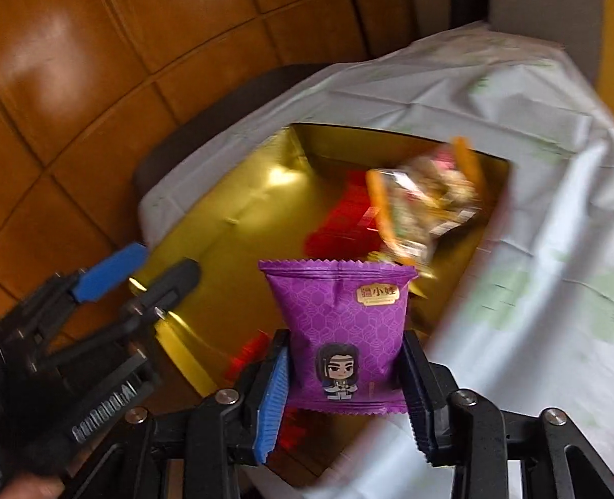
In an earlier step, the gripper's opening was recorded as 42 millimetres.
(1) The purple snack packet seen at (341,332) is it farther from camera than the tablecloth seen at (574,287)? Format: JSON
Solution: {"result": false}
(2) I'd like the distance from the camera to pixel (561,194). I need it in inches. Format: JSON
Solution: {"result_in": 8.5}
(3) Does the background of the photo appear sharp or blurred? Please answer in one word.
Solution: Blurred
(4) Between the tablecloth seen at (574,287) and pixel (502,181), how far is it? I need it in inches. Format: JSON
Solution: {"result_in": 4.2}
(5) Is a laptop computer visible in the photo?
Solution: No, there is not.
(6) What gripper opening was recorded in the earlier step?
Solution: The recorded gripper opening was 42 millimetres.
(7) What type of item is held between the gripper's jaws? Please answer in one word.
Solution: Packet
